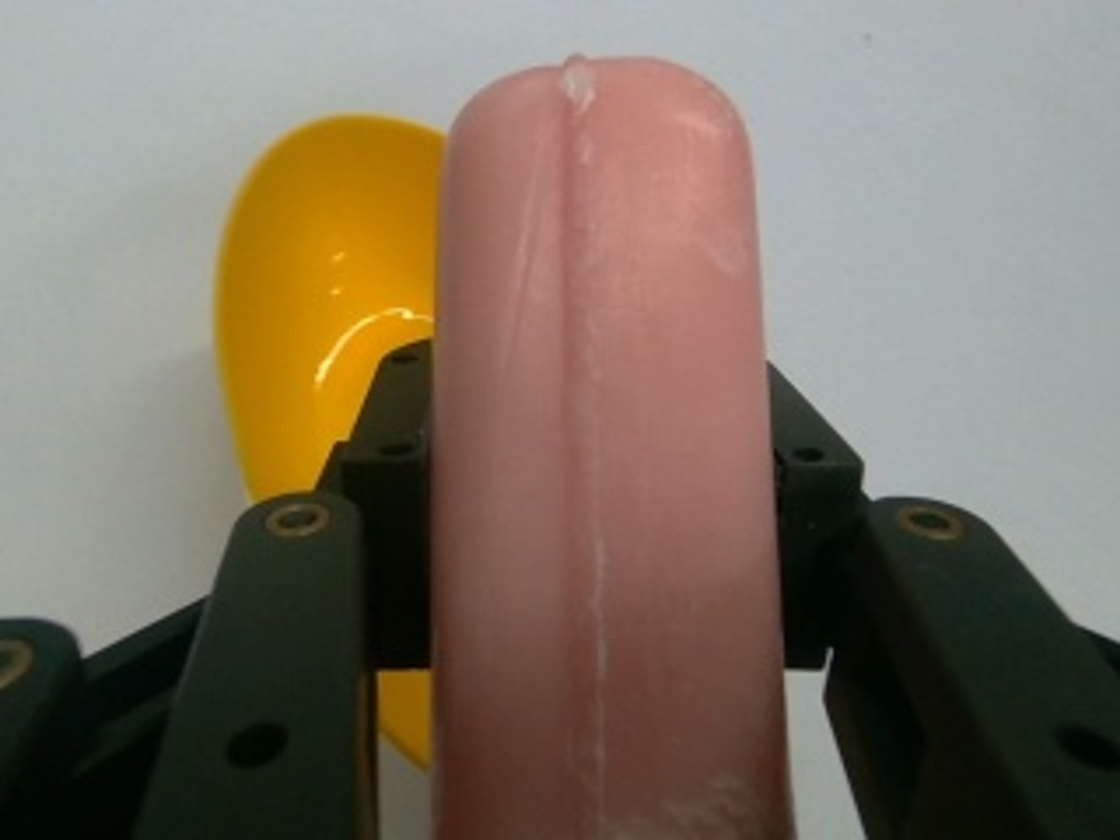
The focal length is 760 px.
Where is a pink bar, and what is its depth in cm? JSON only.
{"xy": [607, 554], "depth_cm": 6.8}
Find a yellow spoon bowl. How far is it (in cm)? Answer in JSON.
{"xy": [327, 236], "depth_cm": 14.4}
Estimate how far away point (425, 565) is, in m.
0.082
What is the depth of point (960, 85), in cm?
25.5
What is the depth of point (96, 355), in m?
0.168
